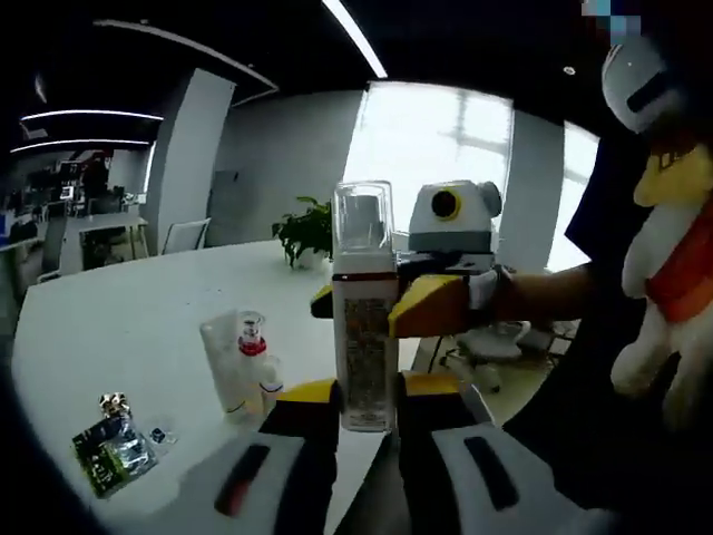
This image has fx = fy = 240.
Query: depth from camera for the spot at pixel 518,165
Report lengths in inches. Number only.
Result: 74.4
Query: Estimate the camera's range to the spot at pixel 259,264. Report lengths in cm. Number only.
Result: 105.1
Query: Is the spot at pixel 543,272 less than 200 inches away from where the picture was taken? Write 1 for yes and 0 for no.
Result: 1
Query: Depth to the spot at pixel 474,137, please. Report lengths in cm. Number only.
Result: 205.4
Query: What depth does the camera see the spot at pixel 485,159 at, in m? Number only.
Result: 2.068
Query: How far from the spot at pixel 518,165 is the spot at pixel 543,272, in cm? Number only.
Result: 116.2
